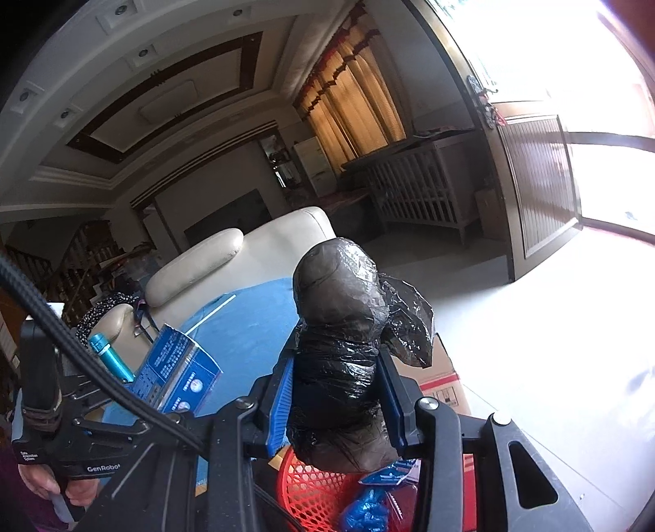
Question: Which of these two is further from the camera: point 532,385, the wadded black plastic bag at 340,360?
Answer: Point 532,385

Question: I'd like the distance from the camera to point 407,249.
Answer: 223 centimeters

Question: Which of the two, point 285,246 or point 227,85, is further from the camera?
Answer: Point 227,85

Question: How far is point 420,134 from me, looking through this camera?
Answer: 165 centimeters

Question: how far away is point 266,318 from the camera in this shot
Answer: 69 centimeters

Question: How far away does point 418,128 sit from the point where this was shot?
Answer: 222 centimeters

